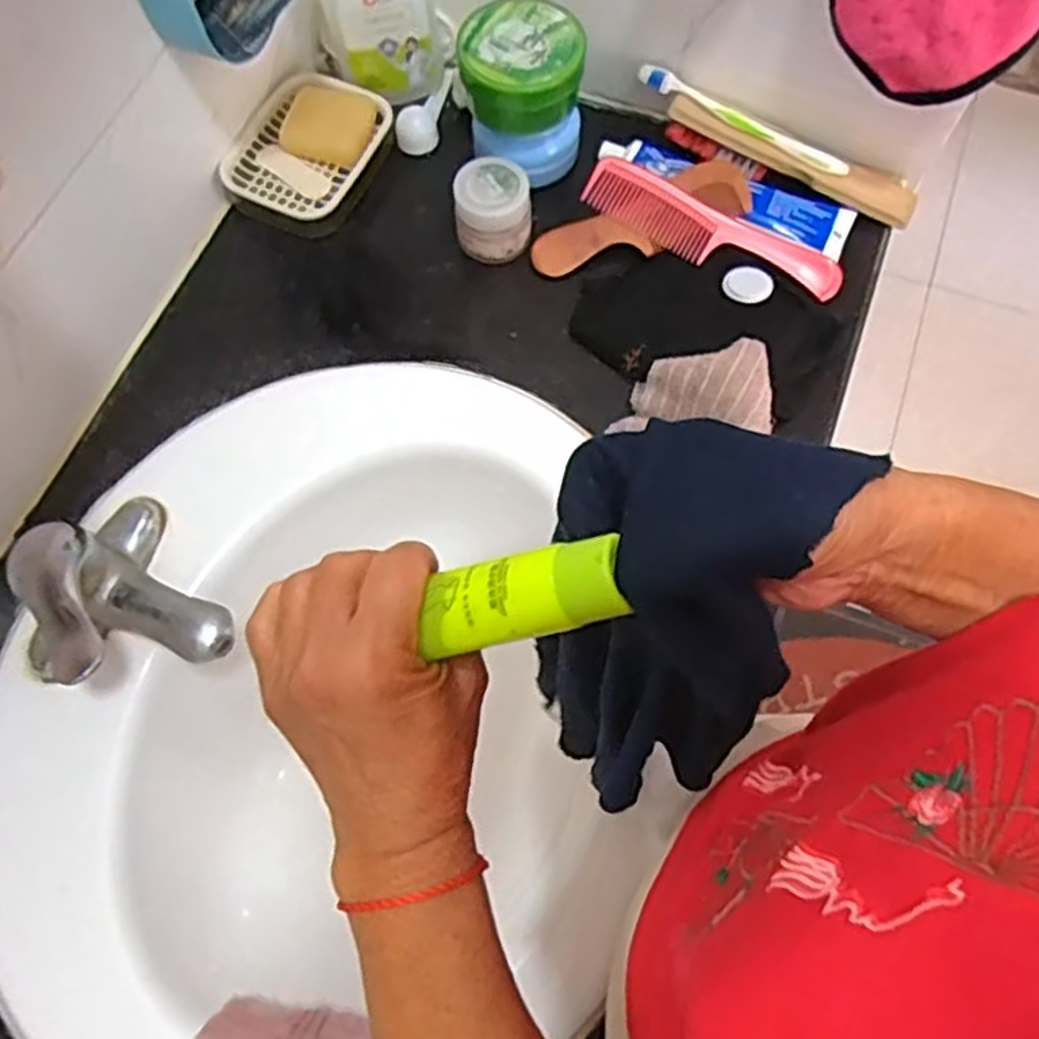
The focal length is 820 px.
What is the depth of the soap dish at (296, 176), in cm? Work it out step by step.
Edge pixels: (349, 83), (263, 208)
Physical size ≈ 12.5 cm
Apparent size = √((349 - 263)² + (208 - 83)²) = 152 px
Depth = focal length · physical size / apparent size = 820 · 12.5 / 152 = 67.4 cm
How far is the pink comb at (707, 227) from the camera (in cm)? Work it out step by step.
Edge pixels: (589, 178), (834, 297)
Physical size ≈ 21.1 cm
Apparent size = √((834 - 589)² + (297 - 178)²) = 272 px
Depth = focal length · physical size / apparent size = 820 · 21.1 / 272 = 63.6 cm
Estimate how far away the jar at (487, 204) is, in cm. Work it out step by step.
Edge pixels: (492, 157), (492, 265)
Physical size ≈ 8.4 cm
Apparent size = 265 - 157 = 108 px
Depth = focal length · physical size / apparent size = 820 · 8.4 / 108 = 63.8 cm
